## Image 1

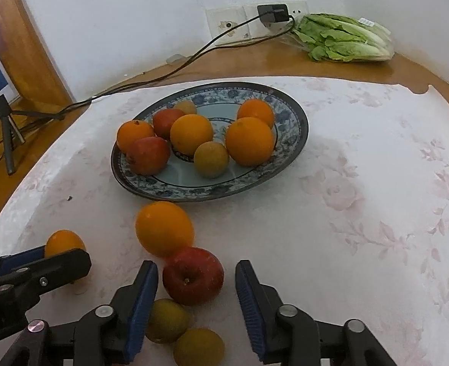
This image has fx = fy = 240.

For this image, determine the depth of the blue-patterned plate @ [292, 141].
Around 7.0 inches.
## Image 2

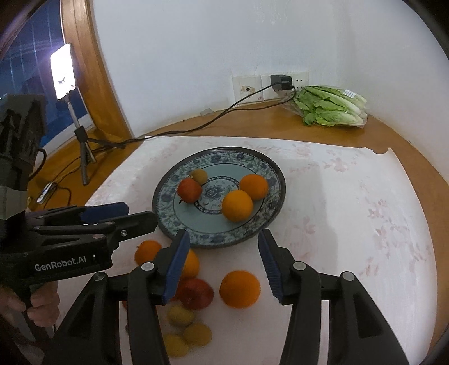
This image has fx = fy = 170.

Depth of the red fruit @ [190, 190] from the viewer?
Around 8.3 inches.
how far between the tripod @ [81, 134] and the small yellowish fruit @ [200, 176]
Around 15.2 inches.
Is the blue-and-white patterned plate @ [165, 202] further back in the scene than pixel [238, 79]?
Nope.
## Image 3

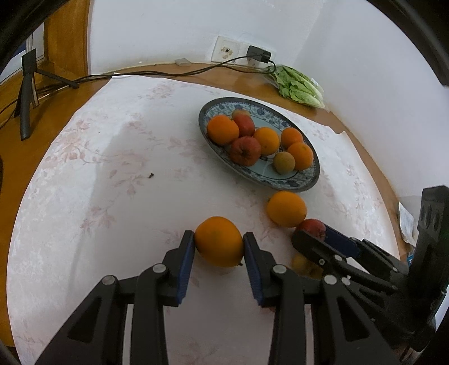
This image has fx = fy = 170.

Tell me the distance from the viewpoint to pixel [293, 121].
Around 12.1 inches.
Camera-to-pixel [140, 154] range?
Around 6.3 inches.
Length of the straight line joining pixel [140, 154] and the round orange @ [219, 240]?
Around 4.6 inches.
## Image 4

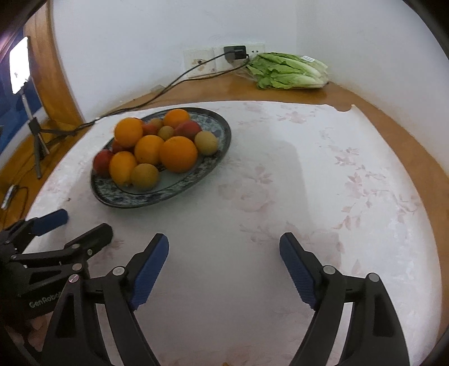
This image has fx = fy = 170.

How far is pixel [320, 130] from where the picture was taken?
Around 8.0 inches.
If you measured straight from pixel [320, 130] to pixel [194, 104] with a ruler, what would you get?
Around 8.8 inches.
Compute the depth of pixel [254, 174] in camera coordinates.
Around 6.5 inches.
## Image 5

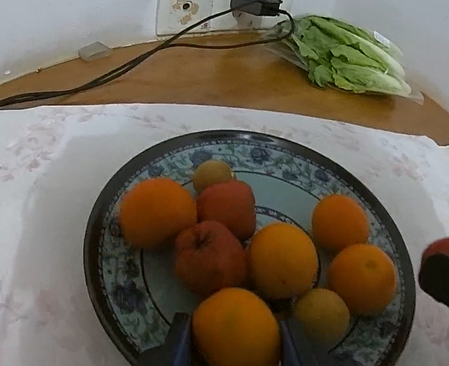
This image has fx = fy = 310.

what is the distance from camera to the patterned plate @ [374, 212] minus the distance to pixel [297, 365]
Around 4.1 inches.
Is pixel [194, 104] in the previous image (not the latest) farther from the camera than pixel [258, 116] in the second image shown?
Nope.
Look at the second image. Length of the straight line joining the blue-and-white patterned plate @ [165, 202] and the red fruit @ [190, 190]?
Around 1.8 inches.
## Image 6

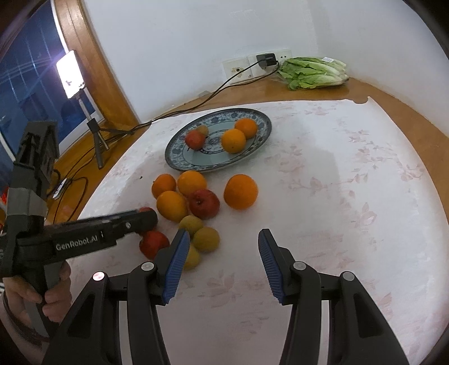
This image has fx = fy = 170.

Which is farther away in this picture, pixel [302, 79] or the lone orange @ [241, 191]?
Pixel [302, 79].
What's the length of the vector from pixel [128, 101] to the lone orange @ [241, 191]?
Around 20.5 inches.
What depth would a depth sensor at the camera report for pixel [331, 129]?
Around 8.7 inches.
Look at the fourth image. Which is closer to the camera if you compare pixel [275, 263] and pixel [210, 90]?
Pixel [275, 263].
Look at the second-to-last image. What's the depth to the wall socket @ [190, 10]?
Around 15.9 inches.
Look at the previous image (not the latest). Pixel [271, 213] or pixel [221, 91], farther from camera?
Pixel [221, 91].
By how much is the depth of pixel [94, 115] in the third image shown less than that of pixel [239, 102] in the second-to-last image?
5.1 inches.
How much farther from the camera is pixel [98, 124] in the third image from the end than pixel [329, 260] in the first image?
7.4 inches.
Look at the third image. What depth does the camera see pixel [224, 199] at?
Around 6.3 inches.
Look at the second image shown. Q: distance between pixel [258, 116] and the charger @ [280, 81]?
Around 4.8 inches.
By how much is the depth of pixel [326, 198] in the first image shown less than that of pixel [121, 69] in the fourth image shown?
6.4 inches.
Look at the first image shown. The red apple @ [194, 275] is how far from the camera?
Around 4.0 inches.
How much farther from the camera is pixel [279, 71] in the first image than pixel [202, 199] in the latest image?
6.1 inches.
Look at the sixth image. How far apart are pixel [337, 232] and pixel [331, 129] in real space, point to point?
Around 6.8 inches.
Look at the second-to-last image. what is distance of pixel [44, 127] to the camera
Around 8.9 inches.
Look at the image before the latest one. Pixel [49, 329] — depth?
Around 4.5 inches.
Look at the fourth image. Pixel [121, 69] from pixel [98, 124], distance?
Around 6.7 inches.
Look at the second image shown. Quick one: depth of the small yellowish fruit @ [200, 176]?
Around 9.2 inches.
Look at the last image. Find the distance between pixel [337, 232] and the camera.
Around 5.2 inches.
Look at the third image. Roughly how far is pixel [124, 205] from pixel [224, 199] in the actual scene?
Around 3.5 inches.
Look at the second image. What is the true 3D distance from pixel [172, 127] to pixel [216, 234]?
Around 14.7 inches.
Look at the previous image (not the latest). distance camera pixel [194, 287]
Around 4.8 inches.
